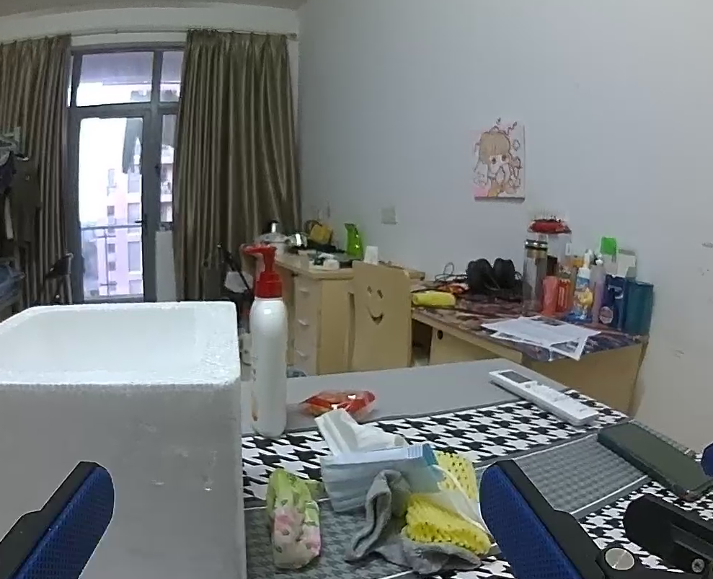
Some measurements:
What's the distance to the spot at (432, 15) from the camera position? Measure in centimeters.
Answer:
Maybe 195.6 cm.
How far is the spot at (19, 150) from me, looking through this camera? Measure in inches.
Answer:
Somewhere near 110.3 in.
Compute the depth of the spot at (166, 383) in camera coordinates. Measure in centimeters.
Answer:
16.9 cm, roughly.
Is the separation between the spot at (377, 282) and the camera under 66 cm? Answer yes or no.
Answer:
No.
